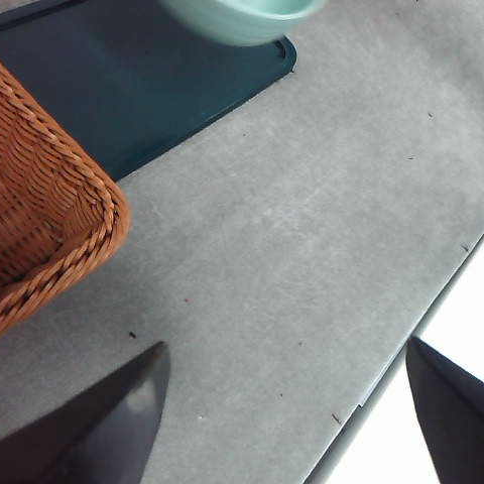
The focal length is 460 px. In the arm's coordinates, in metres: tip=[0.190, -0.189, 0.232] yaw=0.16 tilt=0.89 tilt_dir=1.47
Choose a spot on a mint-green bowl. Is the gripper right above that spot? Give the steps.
Mint-green bowl: pixel (234, 22)
Going straight down, the gripper lands at: (193, 435)
Gap right in the image ~ -0.012 m, ignoring height (the point only appears right of the landing spot because of the viewpoint)
Gap up in the image ~ 0.247 m
Image right, in the arm's axes = (cos(yaw), sin(yaw)) = (cos(0.16), sin(0.16)) = (0.987, 0.159)
Image up, in the arm's axes = (-sin(yaw), cos(yaw)) = (-0.159, 0.987)
Move = gap right * image right + gap up * image up = -0.012 * (0.987, 0.159) + 0.247 * (-0.159, 0.987) = (-0.051, 0.242) m
Goal = tip + move = (0.190, -0.189) + (-0.051, 0.242) = (0.139, 0.053) m
Distance to move = sqrt((-0.051)**2 + 0.242**2) = 0.247 m
Lined up (within 0.02 m)? 0.247 >= 0.02, so no
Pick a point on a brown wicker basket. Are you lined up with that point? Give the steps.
Brown wicker basket: pixel (43, 216)
Going straight down, the gripper lands at: (193, 435)
Gap right in the image ~ -0.116 m
Gap up in the image ~ 0.130 m
Image right, in the arm's axes = (cos(yaw), sin(yaw)) = (cos(0.16), sin(0.16)) = (0.987, 0.159)
Image up, in the arm's axes = (-sin(yaw), cos(yaw)) = (-0.159, 0.987)
Move = gap right * image right + gap up * image up = -0.116 * (0.987, 0.159) + 0.130 * (-0.159, 0.987) = (-0.135, 0.110) m
Goal = tip + move = (0.190, -0.189) + (-0.135, 0.110) = (0.055, -0.079) m
Distance to move = sqrt((-0.135)**2 + 0.110**2) = 0.174 m
Lined up (within 0.02 m)? 0.174 >= 0.02, so no
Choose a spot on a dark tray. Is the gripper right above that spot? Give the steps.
Dark tray: pixel (131, 83)
Going straight down, the gripper lands at: (193, 435)
Gap right in the image ~ -0.080 m
Gap up in the image ~ 0.267 m
Image right, in the arm's axes = (cos(yaw), sin(yaw)) = (cos(0.16), sin(0.16)) = (0.987, 0.159)
Image up, in the arm's axes = (-sin(yaw), cos(yaw)) = (-0.159, 0.987)
Move = gap right * image right + gap up * image up = -0.080 * (0.987, 0.159) + 0.267 * (-0.159, 0.987) = (-0.121, 0.251) m
Goal = tip + move = (0.190, -0.189) + (-0.121, 0.251) = (0.069, 0.062) m
Distance to move = sqrt((-0.121)**2 + 0.251**2) = 0.279 m
Lined up (within 0.02 m)? 0.279 >= 0.02, so no
